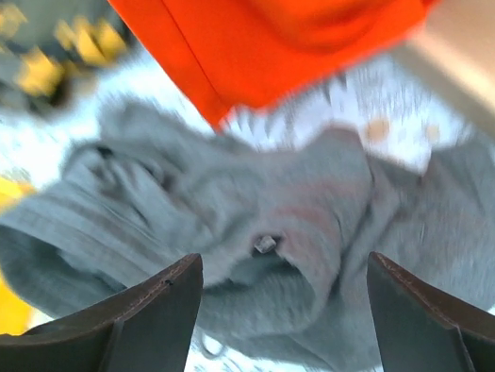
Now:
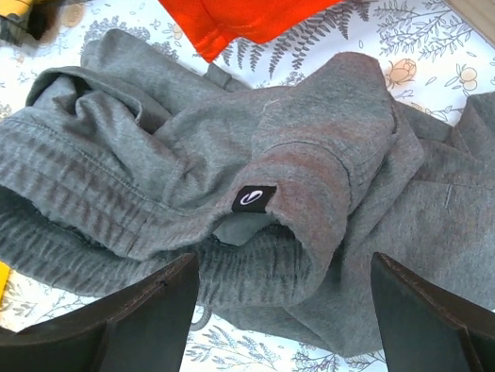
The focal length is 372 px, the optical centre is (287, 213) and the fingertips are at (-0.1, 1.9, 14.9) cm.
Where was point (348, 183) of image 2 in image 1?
[340, 229]
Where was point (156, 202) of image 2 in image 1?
[175, 250]
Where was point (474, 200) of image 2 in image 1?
[443, 235]
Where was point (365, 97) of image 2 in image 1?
[349, 161]
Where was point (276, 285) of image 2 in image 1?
[285, 315]
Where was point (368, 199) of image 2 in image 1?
[356, 240]
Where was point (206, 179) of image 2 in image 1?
[218, 229]
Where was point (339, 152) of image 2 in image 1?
[331, 205]
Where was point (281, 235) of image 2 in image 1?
[286, 274]
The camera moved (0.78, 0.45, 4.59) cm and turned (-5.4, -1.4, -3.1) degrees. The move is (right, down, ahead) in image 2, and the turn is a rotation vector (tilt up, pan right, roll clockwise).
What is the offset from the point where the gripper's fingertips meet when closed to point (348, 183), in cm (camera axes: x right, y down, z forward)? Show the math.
In image 1: (340, 229)
Lens distortion: small
With the camera's turn undone = (340, 229) rotated by (5.4, 1.4, 3.1) degrees = (349, 197)
Parallax in y = 197 − 183 = 14 px
Pixels from centre = 197 − 213 = -16 px
Depth = (focal length × move down − pixels from centre × move ahead) ÷ parallax = (372 × 0.45 − (-16) × 4.59) ÷ 14 = (167.4 − (-73.44)) ÷ 14 = 240.84 ÷ 14 = 17.2 cm
Right of the camera = (x − centre x) × depth ÷ focal length = (348 − 287) × 17.2 ÷ 372 = 2.8 cm
Down from the camera = (y − centre y) × depth ÷ focal length = (183 − 213) × 17.2 ÷ 372 = -1.4 cm
From the fingertips = (right, down, depth) − fingertips = (2.8, -1.4, 17.2) − (-0.1, 1.9, 14.9) = (2.9, -3.3, 2.3) cm
Between the fingers? no
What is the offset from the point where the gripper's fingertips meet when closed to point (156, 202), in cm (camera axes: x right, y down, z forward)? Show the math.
In image 1: (175, 250)
Lens distortion: small
With the camera's turn undone = (175, 250) rotated by (5.4, 1.4, 3.1) degrees = (184, 209)
Parallax in x = 184 − 156 = 28 px
Pixels from centre = 184 − 287 = -103 px
Depth = (focal length × move right − pixels from centre × move ahead) ÷ parallax = (372 × 0.78 − (-103) × 4.59) ÷ 28 = (290.16 − (-472.77)) ÷ 28 = 762.93 ÷ 28 = 27.2 cm
Right of the camera = (x − centre x) × depth ÷ focal length = (156 − 287) × 27.2 ÷ 372 = -9.6 cm
Down from the camera = (y − centre y) × depth ÷ focal length = (202 − 213) × 27.2 ÷ 372 = -0.8 cm
From the fingertips = (right, down, depth) − fingertips = (-9.6, -0.8, 27.2) − (-0.1, 1.9, 14.9) = (-9.5, -2.7, 12.3) cm
Between the fingers? no
